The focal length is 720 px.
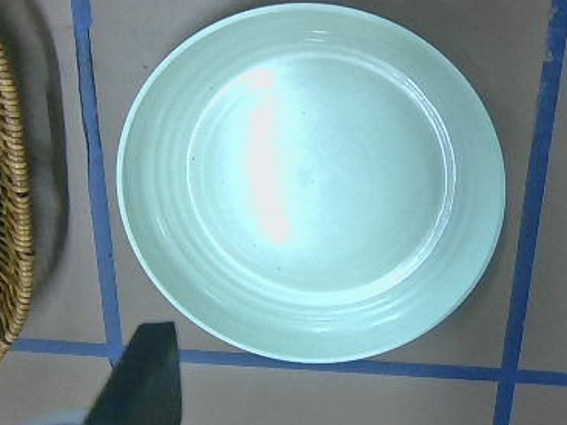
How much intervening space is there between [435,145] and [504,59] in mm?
55

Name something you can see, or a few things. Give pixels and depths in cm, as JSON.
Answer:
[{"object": "plate", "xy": [312, 182], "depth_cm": 38.1}]

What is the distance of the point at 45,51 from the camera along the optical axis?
0.377m

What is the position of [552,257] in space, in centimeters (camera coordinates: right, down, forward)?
(14.8, 2.5, 38.8)

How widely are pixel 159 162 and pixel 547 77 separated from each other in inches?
7.97

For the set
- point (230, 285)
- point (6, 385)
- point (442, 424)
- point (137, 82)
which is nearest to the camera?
point (137, 82)

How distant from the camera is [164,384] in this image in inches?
5.35

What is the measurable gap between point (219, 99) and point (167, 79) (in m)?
0.028

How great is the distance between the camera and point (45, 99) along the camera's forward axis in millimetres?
389

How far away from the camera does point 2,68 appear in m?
0.343

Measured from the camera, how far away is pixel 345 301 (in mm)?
405

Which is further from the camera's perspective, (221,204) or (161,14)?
(221,204)

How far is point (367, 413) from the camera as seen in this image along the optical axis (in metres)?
0.451

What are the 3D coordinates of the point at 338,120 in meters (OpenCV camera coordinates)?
(0.028, -0.047, 0.364)

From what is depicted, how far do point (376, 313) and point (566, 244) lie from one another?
0.362ft

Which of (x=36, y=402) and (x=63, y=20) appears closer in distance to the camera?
(x=63, y=20)

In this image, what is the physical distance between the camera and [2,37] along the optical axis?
377 millimetres

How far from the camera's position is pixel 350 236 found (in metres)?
0.391
